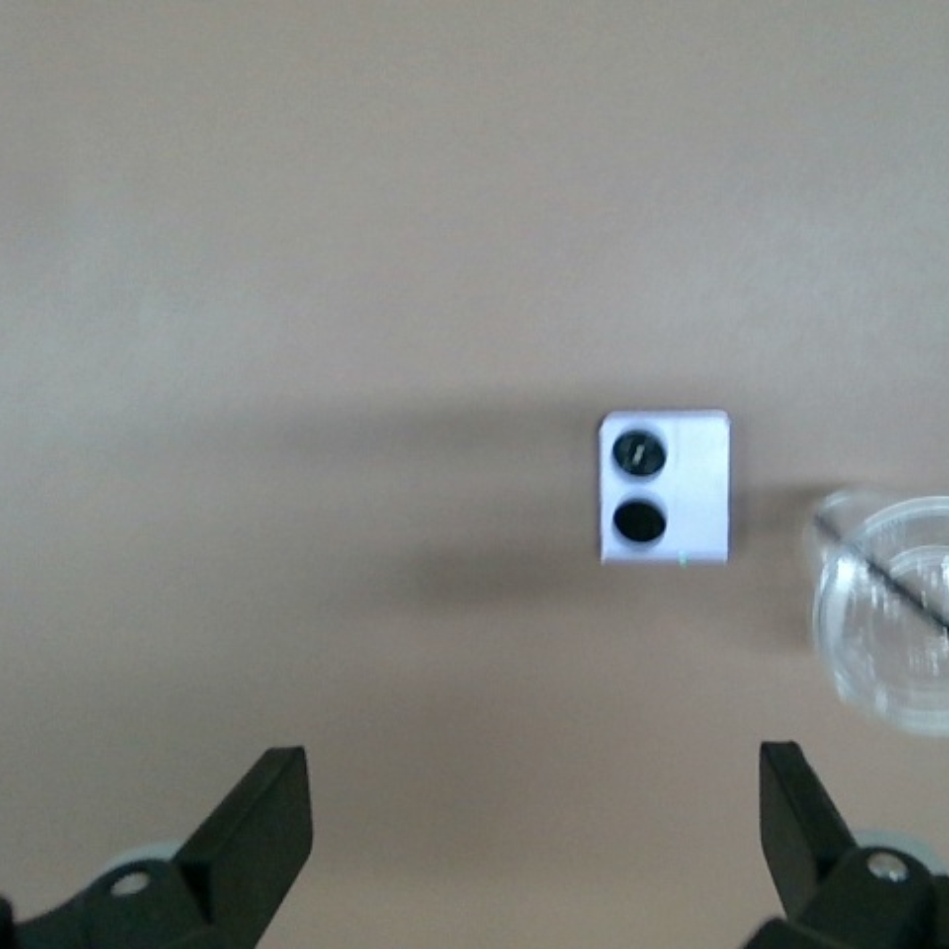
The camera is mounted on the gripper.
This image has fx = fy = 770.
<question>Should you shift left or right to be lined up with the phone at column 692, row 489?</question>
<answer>The phone at column 692, row 489? right.</answer>
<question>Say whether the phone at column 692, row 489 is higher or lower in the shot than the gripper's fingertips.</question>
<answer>The phone at column 692, row 489 is higher in the shot.</answer>
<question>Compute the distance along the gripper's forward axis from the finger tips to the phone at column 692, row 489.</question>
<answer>I'd say 28.4cm.</answer>
